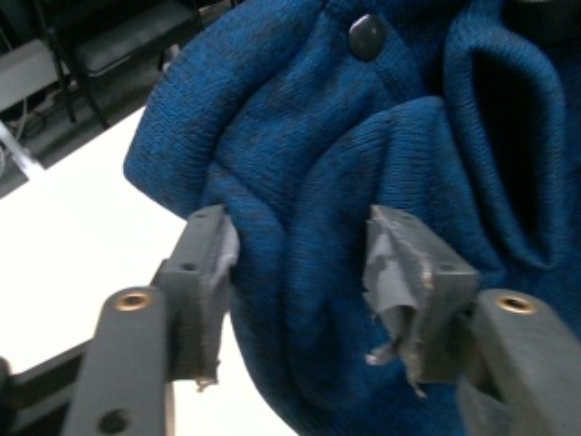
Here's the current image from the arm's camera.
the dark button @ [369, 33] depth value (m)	0.131
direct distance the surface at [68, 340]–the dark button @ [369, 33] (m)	0.248
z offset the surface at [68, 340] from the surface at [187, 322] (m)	0.172
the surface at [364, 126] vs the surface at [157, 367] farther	surface at [364, 126]
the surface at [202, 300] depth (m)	0.072
